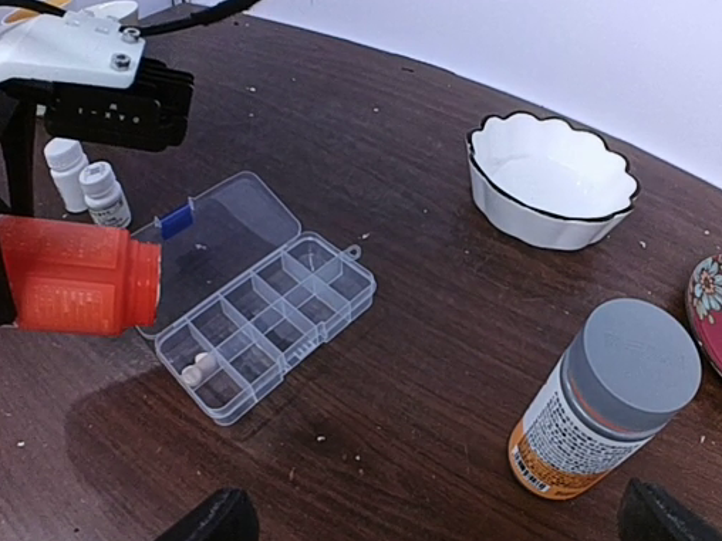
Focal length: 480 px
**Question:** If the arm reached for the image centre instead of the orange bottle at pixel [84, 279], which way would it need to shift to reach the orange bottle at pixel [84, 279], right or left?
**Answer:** left

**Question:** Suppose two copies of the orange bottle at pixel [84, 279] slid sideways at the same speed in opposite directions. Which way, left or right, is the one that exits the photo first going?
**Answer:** left

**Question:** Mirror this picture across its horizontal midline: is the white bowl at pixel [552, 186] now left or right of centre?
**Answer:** right

